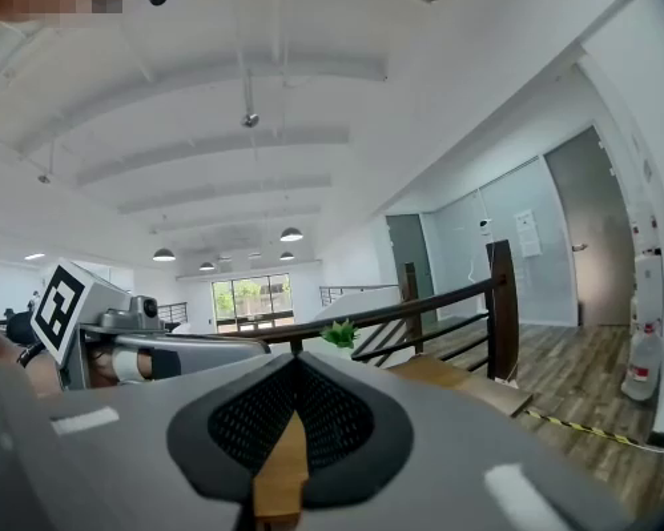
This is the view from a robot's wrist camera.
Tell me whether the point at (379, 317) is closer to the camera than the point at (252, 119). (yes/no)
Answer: yes
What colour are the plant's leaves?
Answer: Green
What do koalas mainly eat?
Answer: Eucalyptus leaves
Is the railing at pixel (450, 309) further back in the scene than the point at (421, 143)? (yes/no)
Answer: yes
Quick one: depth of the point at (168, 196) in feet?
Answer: 12.3 ft
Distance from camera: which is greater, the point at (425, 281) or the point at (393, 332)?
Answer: the point at (425, 281)
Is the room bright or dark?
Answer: Bright
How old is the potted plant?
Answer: Can't tell from the photo.
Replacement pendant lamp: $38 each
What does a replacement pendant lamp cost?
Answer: A replacement pendant lamp costs $38.
